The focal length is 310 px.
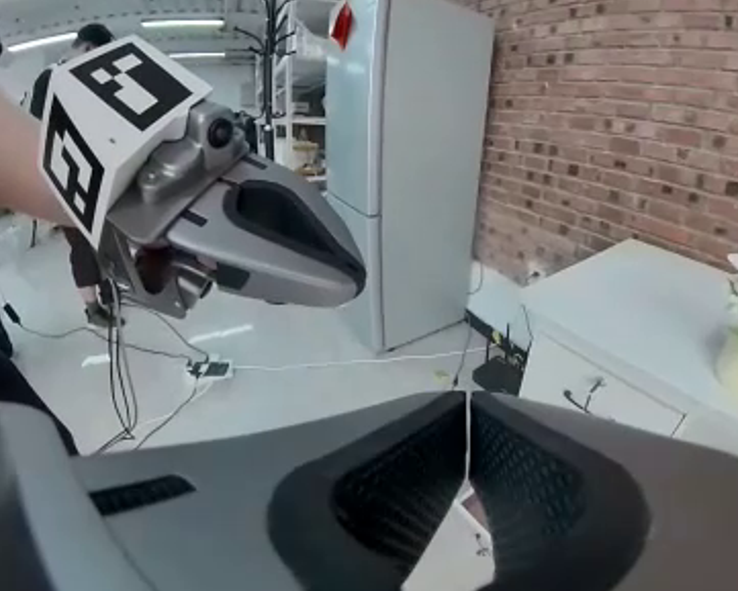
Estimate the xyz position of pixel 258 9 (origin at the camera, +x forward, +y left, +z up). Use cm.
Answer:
(412.0, 228.3, 464.2)

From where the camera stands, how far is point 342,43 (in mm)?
1025

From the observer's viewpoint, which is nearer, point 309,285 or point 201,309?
point 309,285

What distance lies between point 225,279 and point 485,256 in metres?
1.483

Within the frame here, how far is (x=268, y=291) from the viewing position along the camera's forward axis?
0.598 feet

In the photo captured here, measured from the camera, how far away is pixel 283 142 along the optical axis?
255.2cm

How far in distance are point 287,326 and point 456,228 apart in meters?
1.057

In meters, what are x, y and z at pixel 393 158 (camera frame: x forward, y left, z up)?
(1.089, -0.072, 0.504)

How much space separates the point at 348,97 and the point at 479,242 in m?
0.935

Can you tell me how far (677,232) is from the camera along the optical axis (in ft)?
2.016

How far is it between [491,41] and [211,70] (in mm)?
7064

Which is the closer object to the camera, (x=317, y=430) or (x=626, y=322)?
(x=317, y=430)

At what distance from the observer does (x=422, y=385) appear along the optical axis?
1349 mm

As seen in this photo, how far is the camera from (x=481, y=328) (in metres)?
1.604

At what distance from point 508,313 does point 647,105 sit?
1094 mm

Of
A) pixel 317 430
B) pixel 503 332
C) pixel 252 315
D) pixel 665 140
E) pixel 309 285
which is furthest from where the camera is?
pixel 252 315

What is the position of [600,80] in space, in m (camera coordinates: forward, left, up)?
(0.682, -0.736, 0.721)

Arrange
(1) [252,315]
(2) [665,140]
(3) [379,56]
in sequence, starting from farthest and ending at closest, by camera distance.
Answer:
(1) [252,315], (3) [379,56], (2) [665,140]

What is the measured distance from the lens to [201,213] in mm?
170

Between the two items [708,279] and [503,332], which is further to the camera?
[503,332]

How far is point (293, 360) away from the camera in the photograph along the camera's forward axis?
5.063 ft

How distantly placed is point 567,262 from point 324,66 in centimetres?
217.9

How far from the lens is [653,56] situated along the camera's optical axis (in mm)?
489
